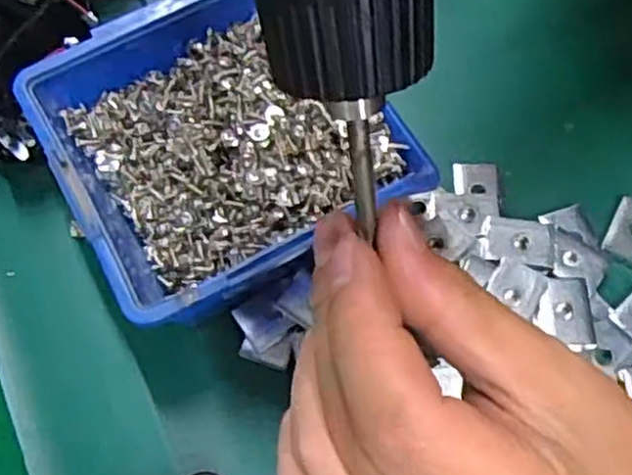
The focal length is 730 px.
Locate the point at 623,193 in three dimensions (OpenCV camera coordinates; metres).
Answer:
(0.132, -0.019, 0.312)

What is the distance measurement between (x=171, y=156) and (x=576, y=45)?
0.198 metres

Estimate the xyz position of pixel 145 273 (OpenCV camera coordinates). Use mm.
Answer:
(-66, 14, 286)

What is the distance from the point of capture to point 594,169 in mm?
317

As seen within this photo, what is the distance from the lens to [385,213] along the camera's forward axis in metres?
0.173

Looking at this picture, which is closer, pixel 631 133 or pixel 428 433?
pixel 428 433

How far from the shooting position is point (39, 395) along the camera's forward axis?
279mm

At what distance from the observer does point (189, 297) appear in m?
0.236

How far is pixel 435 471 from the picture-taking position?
5.37 inches

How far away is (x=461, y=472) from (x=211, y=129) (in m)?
0.191

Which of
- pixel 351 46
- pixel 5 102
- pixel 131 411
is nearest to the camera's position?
pixel 351 46

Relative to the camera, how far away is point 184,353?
289 mm

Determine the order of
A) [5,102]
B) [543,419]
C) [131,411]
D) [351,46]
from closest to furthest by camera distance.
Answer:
1. [351,46]
2. [543,419]
3. [131,411]
4. [5,102]

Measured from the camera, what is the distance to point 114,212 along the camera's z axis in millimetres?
290

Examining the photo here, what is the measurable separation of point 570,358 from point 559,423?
2.2 cm

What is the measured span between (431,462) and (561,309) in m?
0.160

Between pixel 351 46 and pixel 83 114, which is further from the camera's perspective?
pixel 83 114

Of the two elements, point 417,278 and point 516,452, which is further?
point 417,278

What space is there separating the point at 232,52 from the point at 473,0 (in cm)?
12.5

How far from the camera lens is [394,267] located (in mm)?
171

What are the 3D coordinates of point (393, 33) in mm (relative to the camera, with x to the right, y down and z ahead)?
(14, -37, 133)

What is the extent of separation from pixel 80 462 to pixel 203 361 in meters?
0.058

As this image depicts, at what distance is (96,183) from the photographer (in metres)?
0.285
